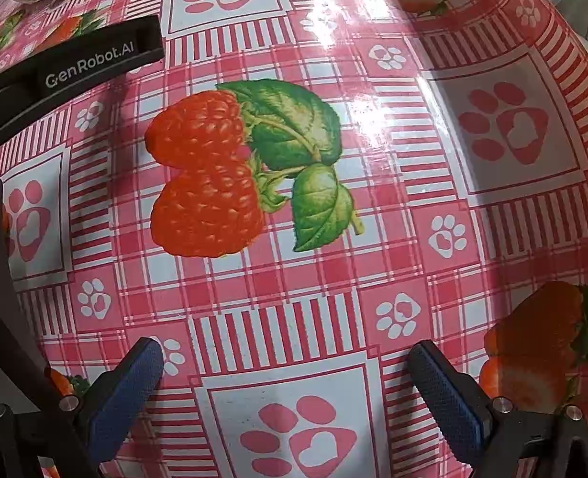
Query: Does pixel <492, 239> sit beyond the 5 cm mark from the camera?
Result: yes
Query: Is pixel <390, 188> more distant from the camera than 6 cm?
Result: yes
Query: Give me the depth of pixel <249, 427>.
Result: 11.6 cm
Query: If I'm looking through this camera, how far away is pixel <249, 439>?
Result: 11.5 cm
